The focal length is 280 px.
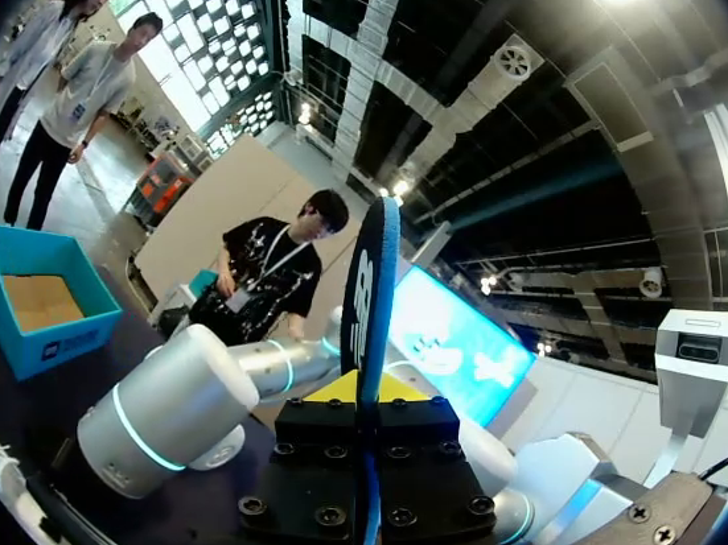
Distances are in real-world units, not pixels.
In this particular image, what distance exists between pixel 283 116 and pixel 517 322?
9895 mm

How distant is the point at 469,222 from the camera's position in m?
6.004

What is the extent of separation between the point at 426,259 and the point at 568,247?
3.684 metres

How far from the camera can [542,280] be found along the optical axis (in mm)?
5714

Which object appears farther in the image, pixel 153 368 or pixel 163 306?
pixel 163 306

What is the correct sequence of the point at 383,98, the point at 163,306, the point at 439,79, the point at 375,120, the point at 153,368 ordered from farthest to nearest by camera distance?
the point at 375,120 → the point at 383,98 → the point at 439,79 → the point at 163,306 → the point at 153,368

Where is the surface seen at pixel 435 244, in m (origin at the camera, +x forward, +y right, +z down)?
(7.006, 1.832, -0.709)

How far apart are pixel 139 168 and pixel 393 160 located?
6.066m

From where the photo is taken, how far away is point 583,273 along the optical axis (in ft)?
14.764

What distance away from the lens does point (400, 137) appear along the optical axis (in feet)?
18.900

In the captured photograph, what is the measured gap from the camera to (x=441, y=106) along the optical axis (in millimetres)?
4120

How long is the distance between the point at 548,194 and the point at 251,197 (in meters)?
4.365

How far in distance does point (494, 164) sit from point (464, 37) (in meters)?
2.454

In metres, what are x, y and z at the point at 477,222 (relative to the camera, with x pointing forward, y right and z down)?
(5.808, 2.532, -1.111)

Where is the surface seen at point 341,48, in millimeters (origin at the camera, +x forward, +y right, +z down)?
(4282, -491, -4512)

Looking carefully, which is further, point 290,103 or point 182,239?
point 290,103

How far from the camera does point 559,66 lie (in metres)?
2.176

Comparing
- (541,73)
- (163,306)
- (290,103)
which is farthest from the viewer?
(290,103)

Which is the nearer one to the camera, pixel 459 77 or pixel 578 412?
pixel 578 412

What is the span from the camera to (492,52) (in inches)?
106.89

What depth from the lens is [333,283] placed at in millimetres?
2182

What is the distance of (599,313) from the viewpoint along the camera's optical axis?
467.2 centimetres

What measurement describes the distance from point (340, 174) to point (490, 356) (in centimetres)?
783.6
